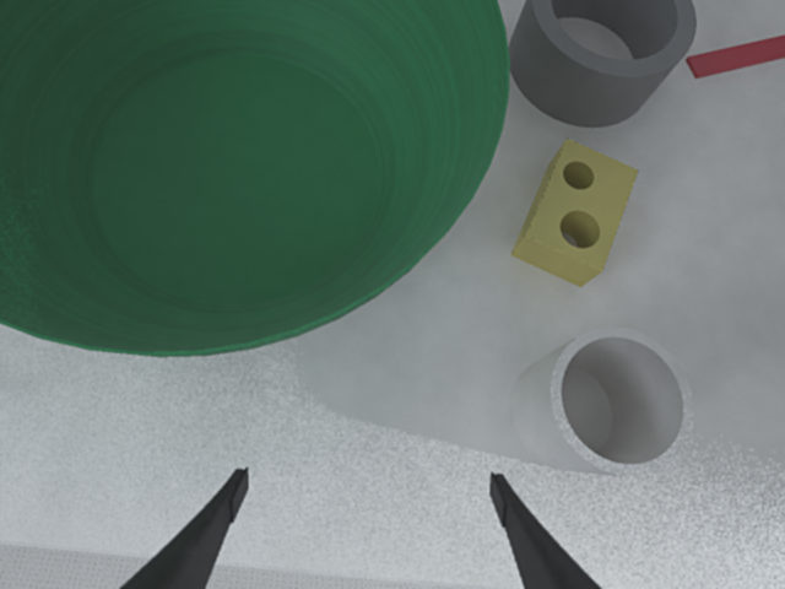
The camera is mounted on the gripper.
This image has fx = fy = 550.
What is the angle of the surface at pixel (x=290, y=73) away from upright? 90 degrees
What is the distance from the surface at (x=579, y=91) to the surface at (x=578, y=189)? 5.7 cm
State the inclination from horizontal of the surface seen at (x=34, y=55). 62 degrees
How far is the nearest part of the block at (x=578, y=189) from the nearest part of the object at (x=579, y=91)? 3.2 cm
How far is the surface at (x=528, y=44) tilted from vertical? 0 degrees
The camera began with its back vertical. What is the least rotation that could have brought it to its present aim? 72 degrees
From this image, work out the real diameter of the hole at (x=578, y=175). 1.8 cm
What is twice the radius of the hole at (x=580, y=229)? 2.2 cm
